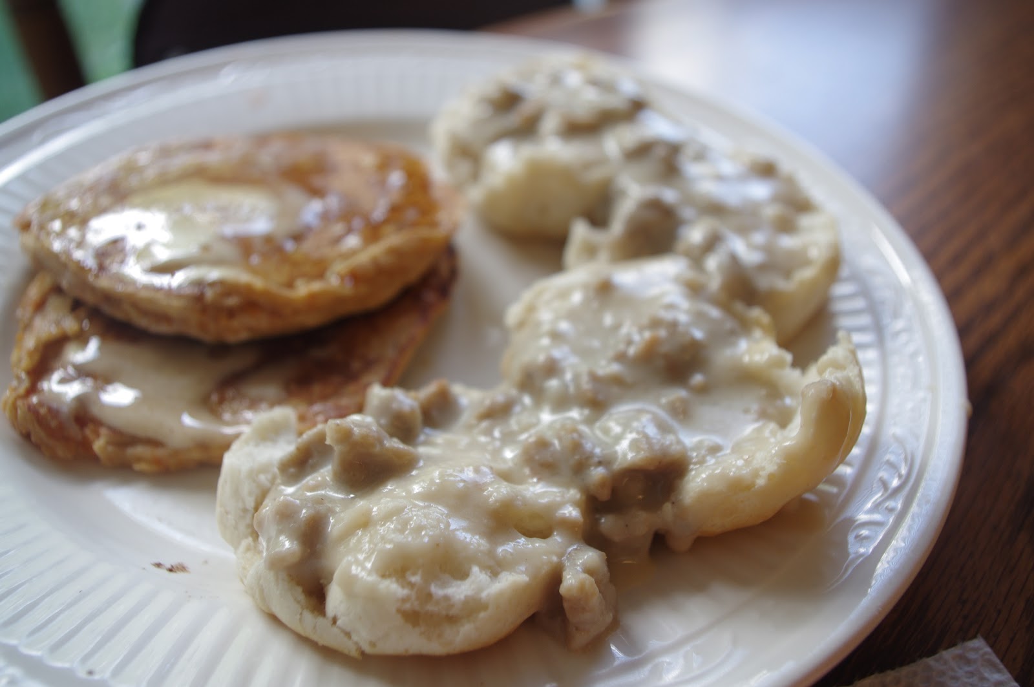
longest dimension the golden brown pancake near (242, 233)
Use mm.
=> I make the golden brown pancake near (242, 233) about 105 millimeters.
